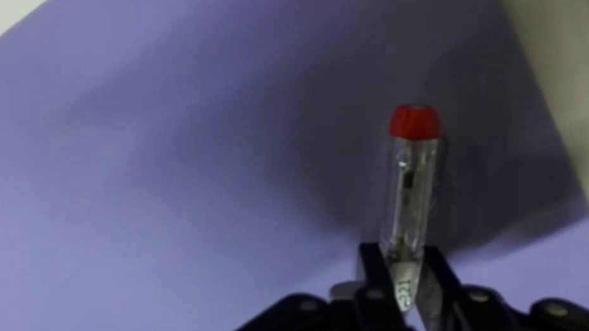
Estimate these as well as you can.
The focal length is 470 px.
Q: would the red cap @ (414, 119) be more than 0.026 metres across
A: Nope.
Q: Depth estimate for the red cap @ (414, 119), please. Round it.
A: 0.14 metres.
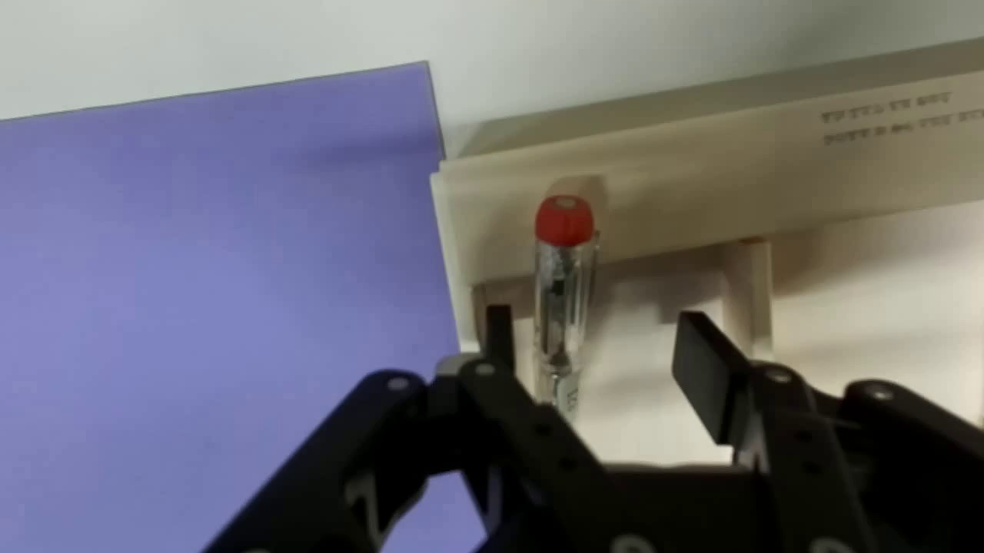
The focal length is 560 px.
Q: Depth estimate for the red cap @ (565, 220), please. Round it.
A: 0.15 metres.
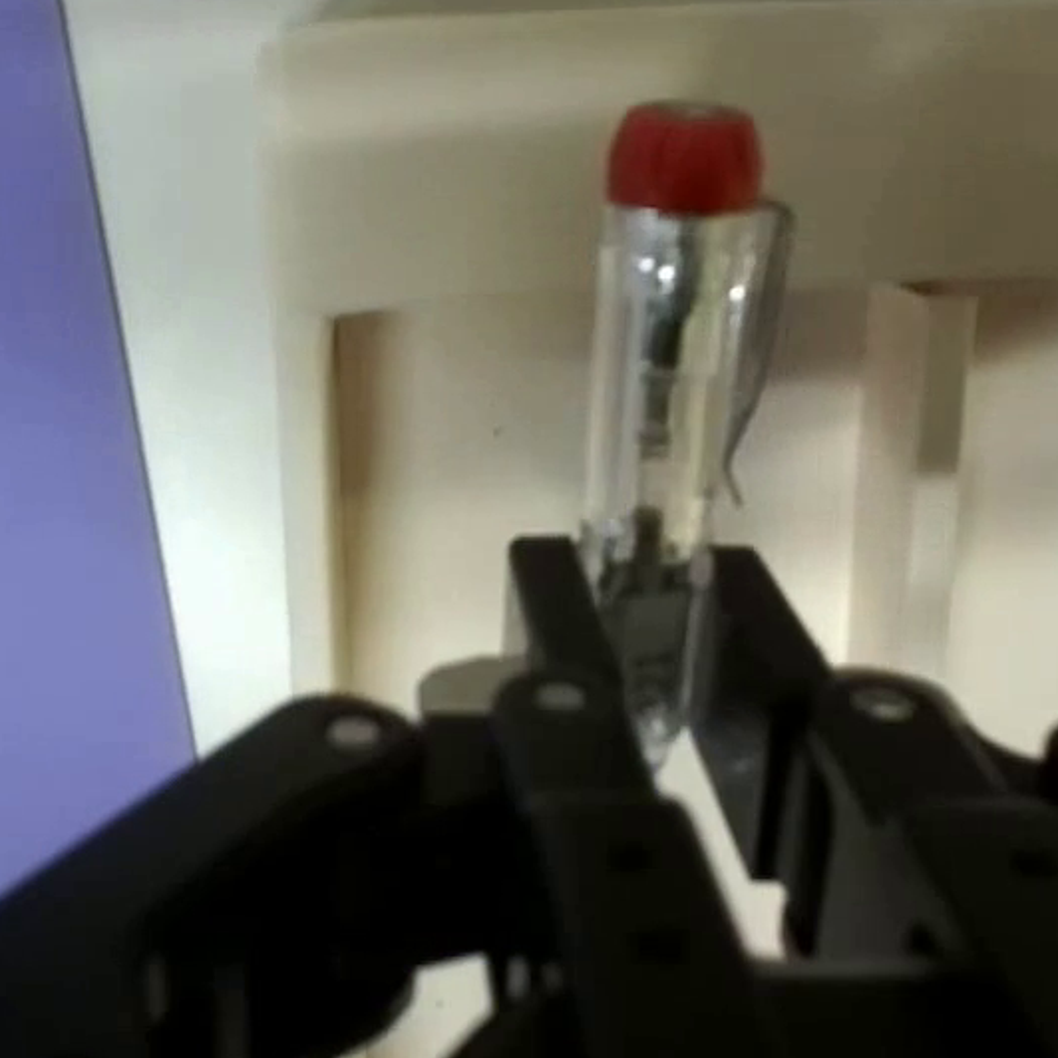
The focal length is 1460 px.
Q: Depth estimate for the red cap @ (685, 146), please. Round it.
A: 0.15 metres.
